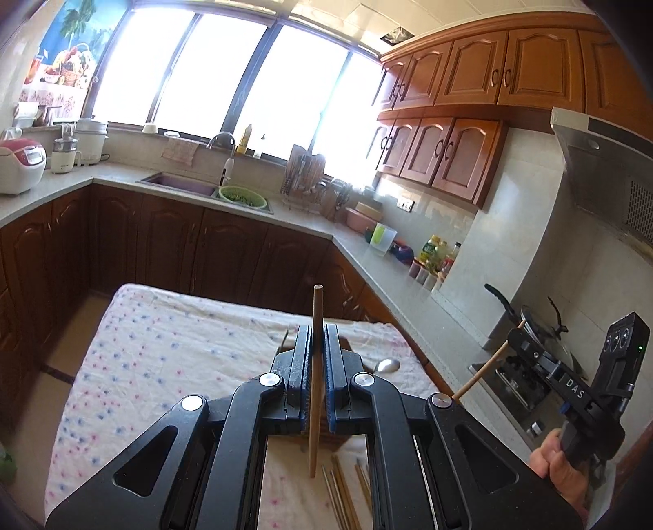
The photo places the spot at 474,414 at a depth of 0.43 m.
Between the spot at 332,442 and the spot at 167,106, the nearer to the camera turns out to be the spot at 332,442.
The distance between the lens and the spot at 360,192 is 1.93 m.
The depth at the spot at 365,139 is 1.81 m.
The spot at 167,106 and the spot at 474,414 sit about 2.38 m from each other.
The spot at 287,227 sits 1.32 m from the camera.
Measured in 3D, the distance from the spot at 365,139 to the spot at 302,120 is 0.53 m.
